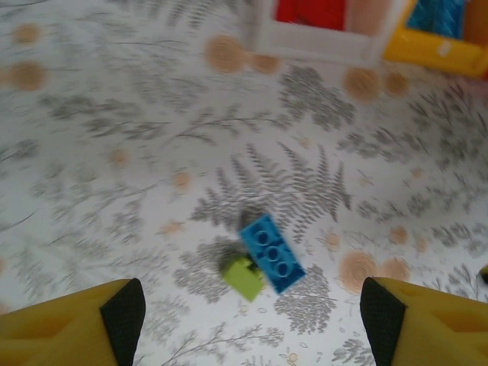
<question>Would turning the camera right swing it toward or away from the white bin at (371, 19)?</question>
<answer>toward</answer>
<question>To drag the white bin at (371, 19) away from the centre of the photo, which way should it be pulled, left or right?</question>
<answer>right</answer>
